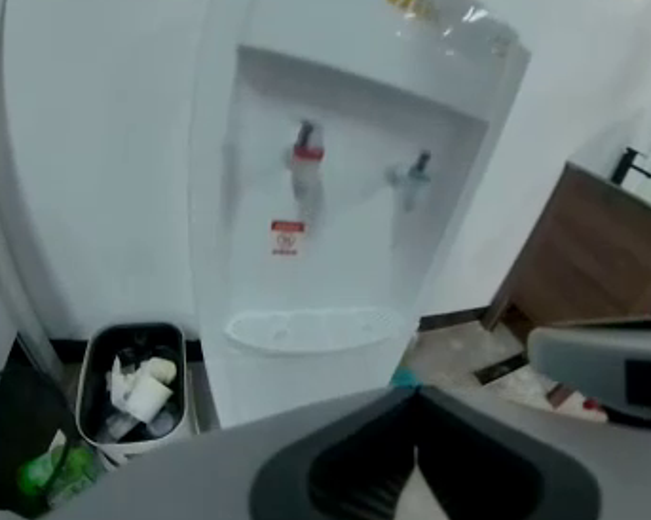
how far between pixel (x=386, y=287) and the drip tray @ (x=317, y=327) -> The straight-line distance between pixel (x=386, y=287) and the drip tray @ (x=317, y=327) is 10.2 centimetres.
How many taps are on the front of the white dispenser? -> There are two taps on the dispenser.
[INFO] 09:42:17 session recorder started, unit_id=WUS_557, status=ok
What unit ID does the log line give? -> The unit ID in the log line is WUS_557.
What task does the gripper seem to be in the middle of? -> Possibly approaching a water dispenser
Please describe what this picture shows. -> A tilted view from a gripper shows a white water dispenser against a white wall, with an open bin of rubbish to its left and a brown wooden piece of furniture to its right.
Distance to the drip tray @ (x=317, y=327) exceeds distance to pixel (x=519, y=48) by how much? -> How much farther the drip tray @ (x=317, y=327) is than pixel (x=519, y=48) from the camera: 17.2 centimetres.
